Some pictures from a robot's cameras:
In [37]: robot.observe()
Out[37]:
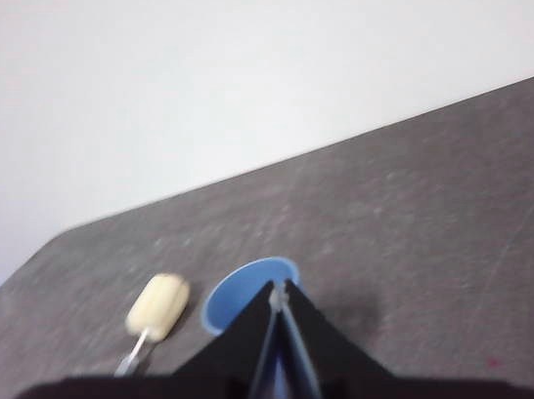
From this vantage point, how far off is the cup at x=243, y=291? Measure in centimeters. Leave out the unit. 37.9
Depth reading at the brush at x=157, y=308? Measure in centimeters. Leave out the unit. 51.2
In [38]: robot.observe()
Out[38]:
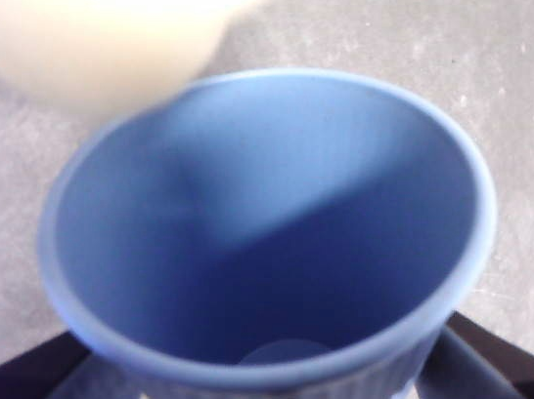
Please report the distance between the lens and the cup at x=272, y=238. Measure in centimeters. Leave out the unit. 13.5
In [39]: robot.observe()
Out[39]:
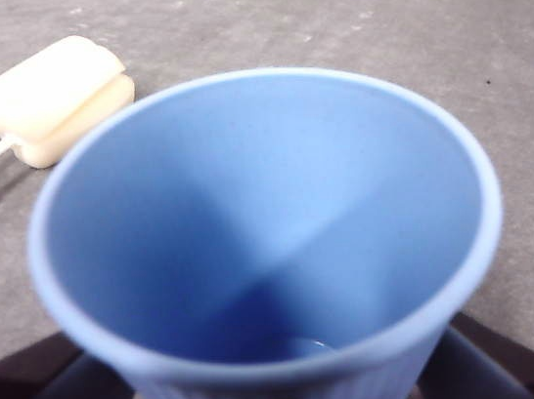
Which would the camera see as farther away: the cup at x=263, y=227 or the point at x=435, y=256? cup at x=263, y=227
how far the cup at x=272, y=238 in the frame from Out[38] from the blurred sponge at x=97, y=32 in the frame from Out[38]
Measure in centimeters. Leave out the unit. 11.9
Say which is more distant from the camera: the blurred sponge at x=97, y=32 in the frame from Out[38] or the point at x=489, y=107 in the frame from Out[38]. point at x=489, y=107 in the frame from Out[38]
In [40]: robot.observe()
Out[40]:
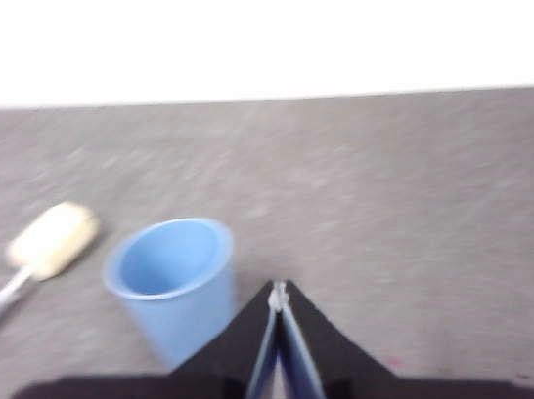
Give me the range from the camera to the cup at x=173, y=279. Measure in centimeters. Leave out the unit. 36.0
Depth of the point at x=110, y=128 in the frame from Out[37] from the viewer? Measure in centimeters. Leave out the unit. 89.2
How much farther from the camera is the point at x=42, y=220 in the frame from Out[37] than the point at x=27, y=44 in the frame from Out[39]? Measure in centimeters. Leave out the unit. 68.8
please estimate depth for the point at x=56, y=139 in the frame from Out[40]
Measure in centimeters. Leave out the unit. 76.0
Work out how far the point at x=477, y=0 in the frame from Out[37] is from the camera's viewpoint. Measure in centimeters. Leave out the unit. 63.0
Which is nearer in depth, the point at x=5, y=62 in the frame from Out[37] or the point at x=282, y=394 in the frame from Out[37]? point at x=282, y=394 in the frame from Out[37]
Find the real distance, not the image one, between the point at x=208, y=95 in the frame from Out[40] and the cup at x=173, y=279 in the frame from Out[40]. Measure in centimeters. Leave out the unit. 51.5
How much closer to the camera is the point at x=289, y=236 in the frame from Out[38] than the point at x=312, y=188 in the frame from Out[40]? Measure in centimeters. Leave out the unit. 40.3
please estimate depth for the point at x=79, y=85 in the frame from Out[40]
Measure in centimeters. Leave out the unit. 85.4
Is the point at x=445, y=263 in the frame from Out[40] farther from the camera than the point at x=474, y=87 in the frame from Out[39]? Yes
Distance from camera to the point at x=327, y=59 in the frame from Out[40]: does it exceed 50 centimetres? Yes
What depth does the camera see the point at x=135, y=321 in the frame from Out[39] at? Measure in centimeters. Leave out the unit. 9.9
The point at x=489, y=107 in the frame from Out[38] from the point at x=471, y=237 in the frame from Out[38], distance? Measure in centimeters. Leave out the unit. 42.1
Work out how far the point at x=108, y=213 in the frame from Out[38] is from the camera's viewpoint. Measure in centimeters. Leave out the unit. 9.6
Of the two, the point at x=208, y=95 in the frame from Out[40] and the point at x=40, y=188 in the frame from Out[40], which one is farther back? point at x=208, y=95 in the frame from Out[40]
